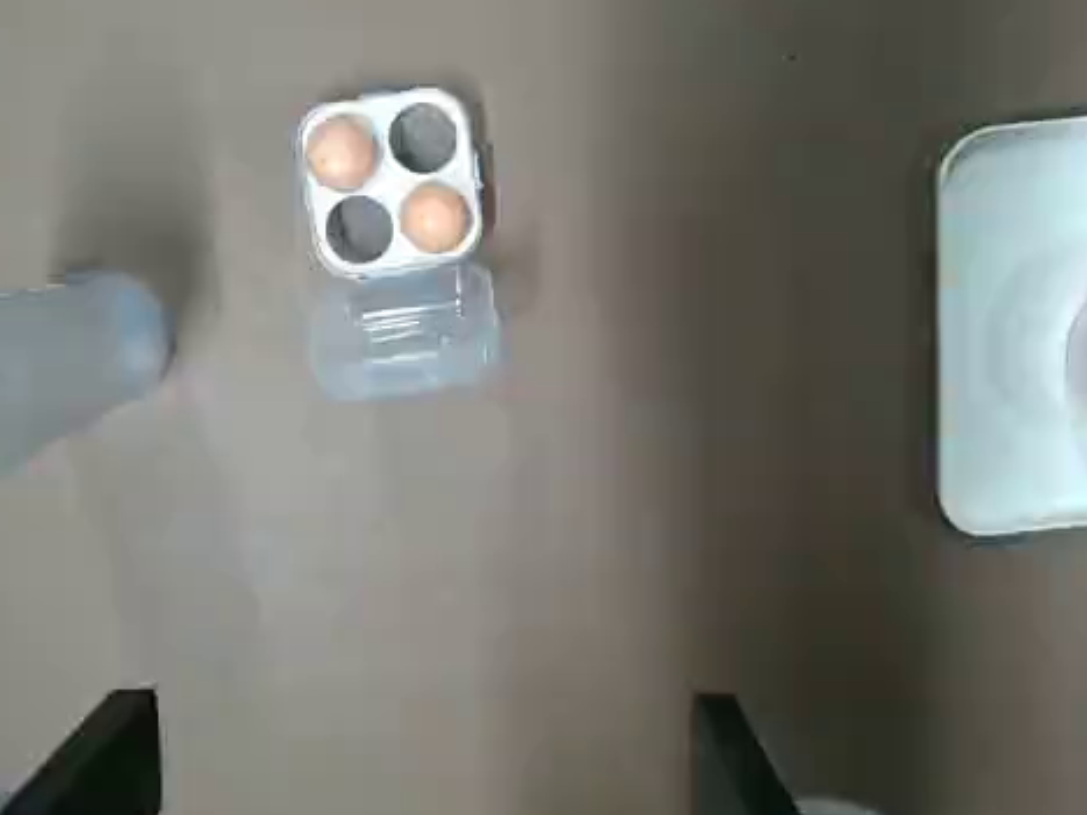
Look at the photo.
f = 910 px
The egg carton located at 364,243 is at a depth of 55.5 centimetres.
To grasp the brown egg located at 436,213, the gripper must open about 4.0 centimetres.
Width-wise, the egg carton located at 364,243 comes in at 10.6 centimetres.
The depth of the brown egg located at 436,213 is 51.6 centimetres.
